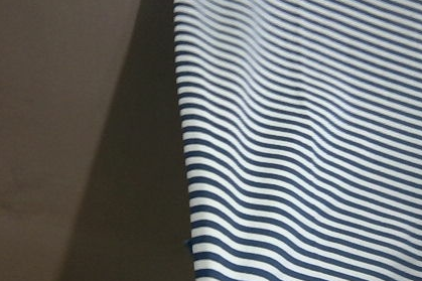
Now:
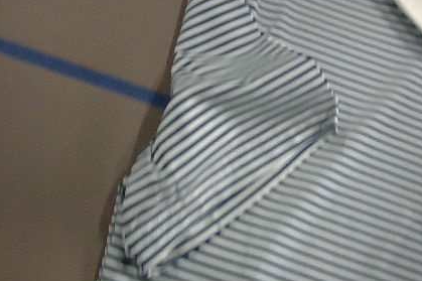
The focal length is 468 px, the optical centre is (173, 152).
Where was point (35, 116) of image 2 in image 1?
out of view
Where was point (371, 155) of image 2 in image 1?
out of view
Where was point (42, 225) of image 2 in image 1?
out of view
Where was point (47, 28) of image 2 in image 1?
out of view
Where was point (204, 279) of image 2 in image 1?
out of view
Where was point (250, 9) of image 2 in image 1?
out of view
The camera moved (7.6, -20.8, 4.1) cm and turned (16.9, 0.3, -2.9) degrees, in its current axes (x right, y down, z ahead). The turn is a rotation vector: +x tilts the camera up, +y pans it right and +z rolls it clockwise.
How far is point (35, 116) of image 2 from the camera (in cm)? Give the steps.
Match in image 1: out of view, so can't triangulate
Depth by eye: about 30.0 cm
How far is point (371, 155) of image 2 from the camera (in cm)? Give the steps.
Match in image 1: out of view, so can't triangulate
Depth by eye: about 32.5 cm
